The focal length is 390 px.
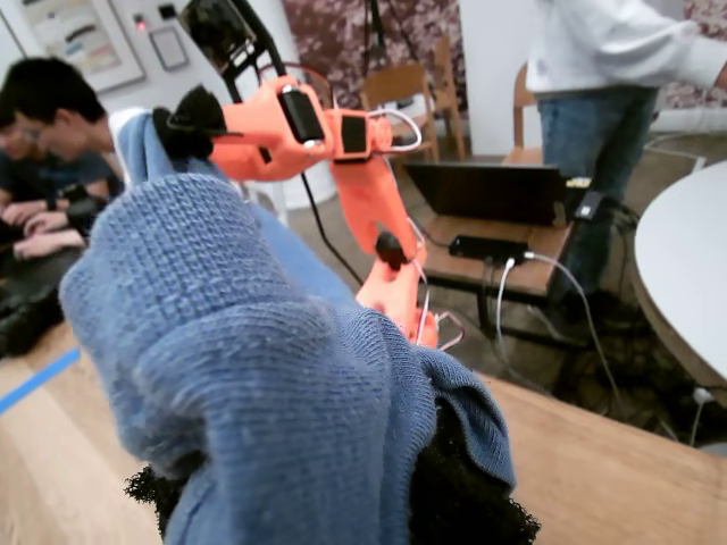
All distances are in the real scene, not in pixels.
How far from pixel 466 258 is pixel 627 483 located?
499mm

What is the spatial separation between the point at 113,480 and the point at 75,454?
0.293 feet

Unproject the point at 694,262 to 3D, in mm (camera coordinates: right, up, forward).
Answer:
(371, 7, 443)

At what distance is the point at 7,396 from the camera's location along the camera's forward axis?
0.617 meters

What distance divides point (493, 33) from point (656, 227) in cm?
183.4

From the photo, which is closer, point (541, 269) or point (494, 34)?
point (541, 269)

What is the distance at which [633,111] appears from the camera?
0.860m

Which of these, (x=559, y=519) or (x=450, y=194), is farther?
(x=450, y=194)

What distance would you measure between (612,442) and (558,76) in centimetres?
73.1

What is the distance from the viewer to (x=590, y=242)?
1110 millimetres

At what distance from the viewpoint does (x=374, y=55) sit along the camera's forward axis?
7.692ft

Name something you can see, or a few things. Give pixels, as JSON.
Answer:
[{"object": "cloth", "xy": [250, 341]}]

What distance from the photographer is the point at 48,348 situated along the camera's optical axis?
0.710 meters

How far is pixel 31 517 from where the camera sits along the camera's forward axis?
0.428 metres

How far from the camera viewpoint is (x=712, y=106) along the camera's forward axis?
6.520 ft

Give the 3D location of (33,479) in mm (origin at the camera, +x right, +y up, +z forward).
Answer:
(-406, -258, 472)

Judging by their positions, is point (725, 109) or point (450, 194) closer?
point (450, 194)

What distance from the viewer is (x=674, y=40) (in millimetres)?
716
